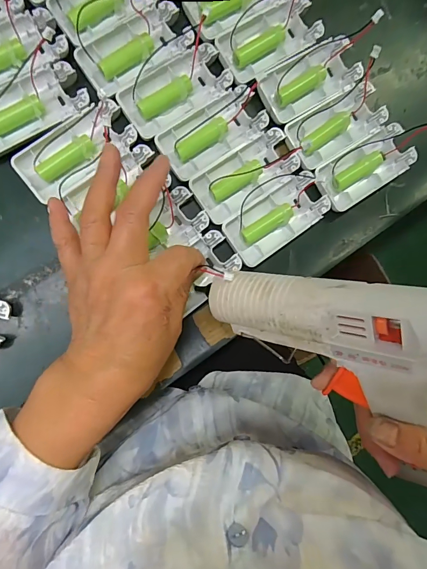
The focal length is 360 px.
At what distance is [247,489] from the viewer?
23.8cm

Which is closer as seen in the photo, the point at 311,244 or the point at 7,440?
the point at 7,440

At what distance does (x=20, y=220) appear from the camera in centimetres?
29.0

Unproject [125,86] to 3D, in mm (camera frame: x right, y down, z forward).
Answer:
(-73, -164, 296)

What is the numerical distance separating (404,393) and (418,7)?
35.9cm

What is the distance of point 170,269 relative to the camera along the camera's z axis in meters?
0.234

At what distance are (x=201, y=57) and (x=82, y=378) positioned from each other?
27.2 cm

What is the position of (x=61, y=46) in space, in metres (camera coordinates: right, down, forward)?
(-0.121, -0.190, 0.285)

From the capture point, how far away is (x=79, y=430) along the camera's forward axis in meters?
0.225

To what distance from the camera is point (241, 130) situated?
0.313 meters

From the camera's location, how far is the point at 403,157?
32.5 centimetres

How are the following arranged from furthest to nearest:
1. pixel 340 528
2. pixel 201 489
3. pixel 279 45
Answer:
1. pixel 279 45
2. pixel 201 489
3. pixel 340 528

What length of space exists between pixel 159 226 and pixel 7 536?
0.229 meters

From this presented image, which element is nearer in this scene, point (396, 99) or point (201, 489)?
point (201, 489)

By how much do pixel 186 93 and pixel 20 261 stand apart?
0.642 ft

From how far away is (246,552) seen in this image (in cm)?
21.5

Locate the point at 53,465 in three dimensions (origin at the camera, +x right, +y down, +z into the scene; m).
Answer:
(-0.100, 0.113, 0.222)

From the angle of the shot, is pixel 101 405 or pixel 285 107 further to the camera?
pixel 285 107

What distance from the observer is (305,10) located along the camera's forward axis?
0.312 m

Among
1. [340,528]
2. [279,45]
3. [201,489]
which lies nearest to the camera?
[340,528]

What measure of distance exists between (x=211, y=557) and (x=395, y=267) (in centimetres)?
118.0

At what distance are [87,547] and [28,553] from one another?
7.3 centimetres

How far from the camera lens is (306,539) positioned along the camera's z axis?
0.685 ft
